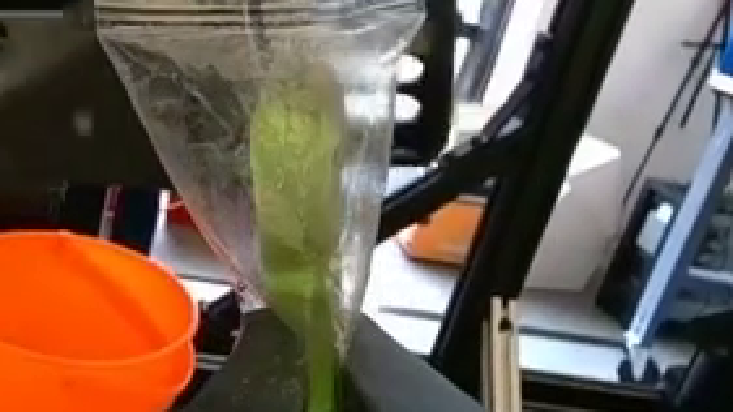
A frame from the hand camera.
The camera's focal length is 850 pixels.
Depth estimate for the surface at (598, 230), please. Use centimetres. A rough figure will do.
348 cm
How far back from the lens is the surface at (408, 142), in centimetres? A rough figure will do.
20 cm
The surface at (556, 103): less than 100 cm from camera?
yes
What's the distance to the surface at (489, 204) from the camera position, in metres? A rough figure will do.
0.61 m
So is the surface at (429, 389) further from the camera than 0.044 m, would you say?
yes
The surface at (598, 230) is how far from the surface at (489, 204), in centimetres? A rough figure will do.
298 cm
